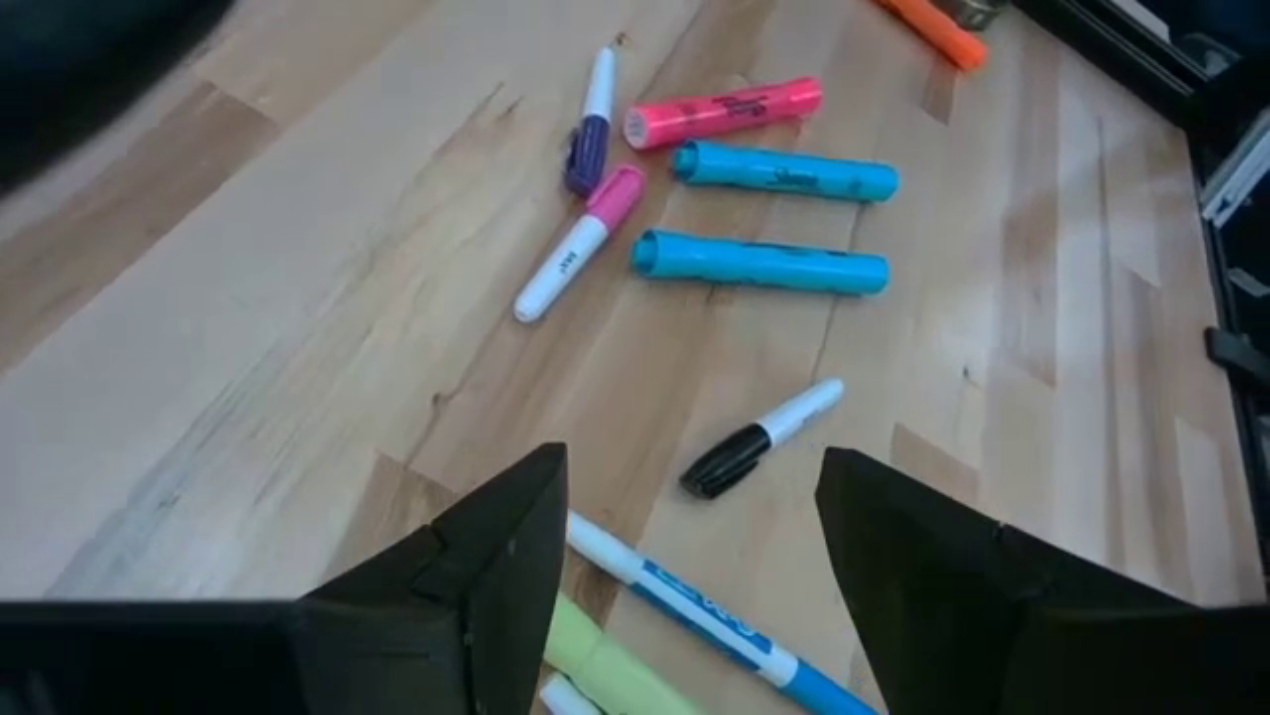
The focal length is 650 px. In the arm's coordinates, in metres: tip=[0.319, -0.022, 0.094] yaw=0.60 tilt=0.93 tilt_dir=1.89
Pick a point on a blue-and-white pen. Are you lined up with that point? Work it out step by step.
Blue-and-white pen: pixel (786, 672)
Where the gripper would land, going straight down: (554, 591)
Error right in the picture ≈ 0.074 m
Error up in the picture ≈ -0.021 m
Picture right, in the arm's axes = (cos(yaw), sin(yaw)) = (cos(0.60), sin(0.60)) = (0.825, 0.565)
Picture up, in the arm's axes = (-sin(yaw), cos(yaw)) = (-0.565, 0.825)
Move = error right · picture right + error up · picture up = 0.074 · (0.825, 0.565) + (-0.021) · (-0.565, 0.825) = (0.073, 0.024) m
New position = tip + move = (0.319, -0.022) + (0.073, 0.024) = (0.392, 0.002) m
Distance to move = √(0.073² + 0.024²) = 0.077 m
Lined up (within 0.02 m)? 0.077 ≥ 0.02, so no
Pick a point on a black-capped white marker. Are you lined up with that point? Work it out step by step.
Black-capped white marker: pixel (729, 459)
Where the gripper would land, going straight down: (554, 591)
Error right in the picture ≈ 0.056 m
Error up in the picture ≈ 0.046 m
Picture right, in the arm's axes = (cos(yaw), sin(yaw)) = (cos(0.60), sin(0.60)) = (0.825, 0.565)
Picture up, in the arm's axes = (-sin(yaw), cos(yaw)) = (-0.565, 0.825)
Move = error right · picture right + error up · picture up = 0.056 · (0.825, 0.565) + 0.046 · (-0.565, 0.825) = (0.020, 0.070) m
New position = tip + move = (0.319, -0.022) + (0.020, 0.070) = (0.339, 0.048) m
Distance to move = √(0.020² + 0.070²) = 0.073 m
Lined up (within 0.02 m)? 0.073 ≥ 0.02, so no
